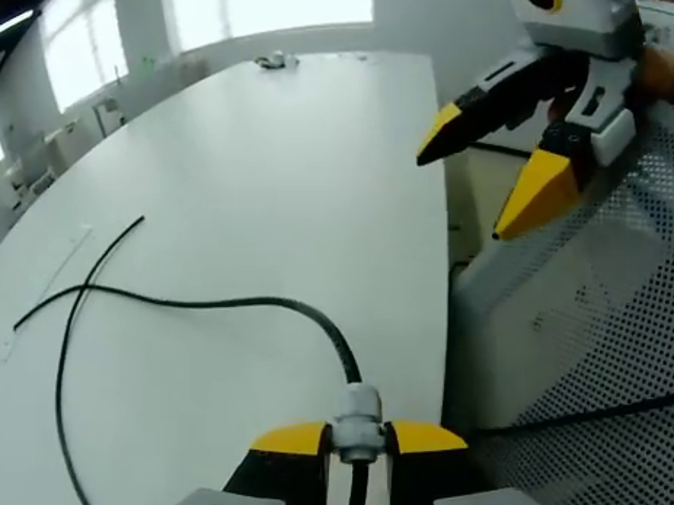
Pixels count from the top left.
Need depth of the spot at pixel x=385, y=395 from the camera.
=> 21.3 centimeters
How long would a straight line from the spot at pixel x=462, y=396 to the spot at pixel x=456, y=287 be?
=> 10.6 centimeters
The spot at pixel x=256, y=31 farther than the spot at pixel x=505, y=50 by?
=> 35.4 centimeters
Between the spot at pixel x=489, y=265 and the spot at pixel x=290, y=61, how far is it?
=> 135.8 centimeters
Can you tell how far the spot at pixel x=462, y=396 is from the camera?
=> 21.1 centimeters
